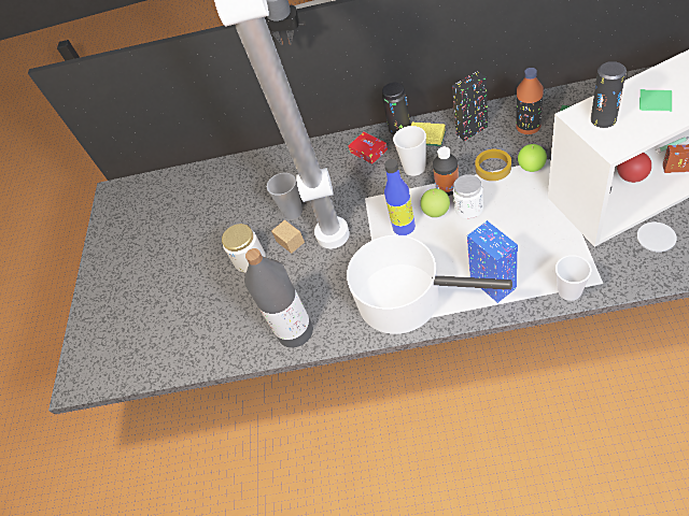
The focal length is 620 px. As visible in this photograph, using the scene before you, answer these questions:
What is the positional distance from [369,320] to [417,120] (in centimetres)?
69.7

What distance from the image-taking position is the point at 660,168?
151.5 centimetres

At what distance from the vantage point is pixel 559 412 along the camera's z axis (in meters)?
1.924

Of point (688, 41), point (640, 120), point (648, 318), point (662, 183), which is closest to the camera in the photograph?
point (640, 120)

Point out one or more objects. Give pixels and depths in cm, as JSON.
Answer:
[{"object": "cup", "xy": [415, 155], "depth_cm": 161.3}, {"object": "bottle", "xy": [529, 103], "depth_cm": 160.5}, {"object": "can", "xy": [607, 94], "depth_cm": 120.2}, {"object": "jar", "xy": [468, 196], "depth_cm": 149.0}]

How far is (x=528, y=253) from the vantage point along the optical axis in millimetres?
1464

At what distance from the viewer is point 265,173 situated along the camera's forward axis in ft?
5.940

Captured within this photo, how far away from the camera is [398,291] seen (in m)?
1.471

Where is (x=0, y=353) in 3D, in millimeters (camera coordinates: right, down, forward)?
(-1368, 379, 2535)

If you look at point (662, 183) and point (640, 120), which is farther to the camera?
point (662, 183)

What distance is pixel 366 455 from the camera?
1976mm

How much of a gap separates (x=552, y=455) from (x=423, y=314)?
81.0 cm

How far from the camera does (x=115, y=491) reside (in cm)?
208.5

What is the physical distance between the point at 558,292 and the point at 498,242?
0.711ft

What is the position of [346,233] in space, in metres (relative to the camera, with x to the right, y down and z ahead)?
(0.005, -0.062, 1.582)

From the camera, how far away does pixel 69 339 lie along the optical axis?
1599 mm

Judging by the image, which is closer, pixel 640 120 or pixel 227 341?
pixel 640 120

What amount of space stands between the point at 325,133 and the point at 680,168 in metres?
1.014
